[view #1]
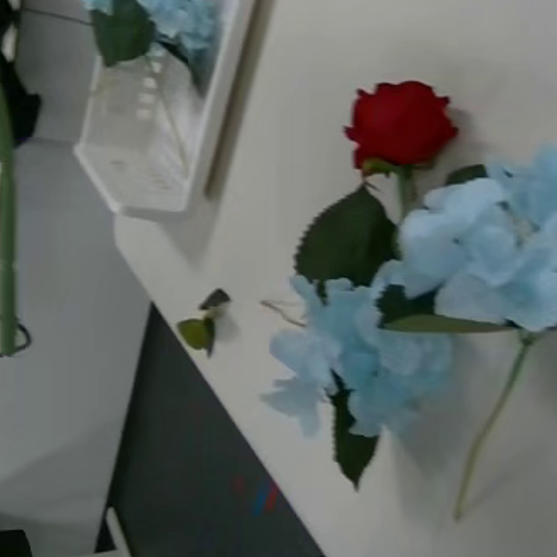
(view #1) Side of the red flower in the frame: right.
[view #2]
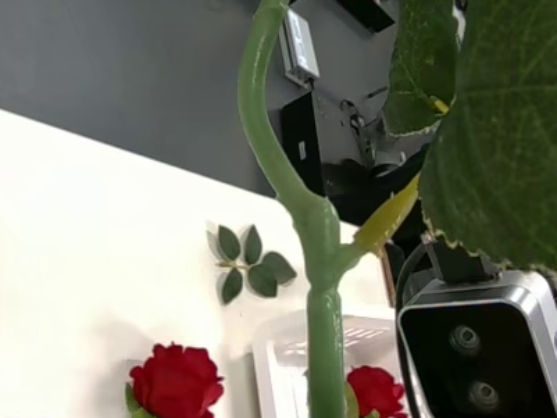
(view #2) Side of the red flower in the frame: left.
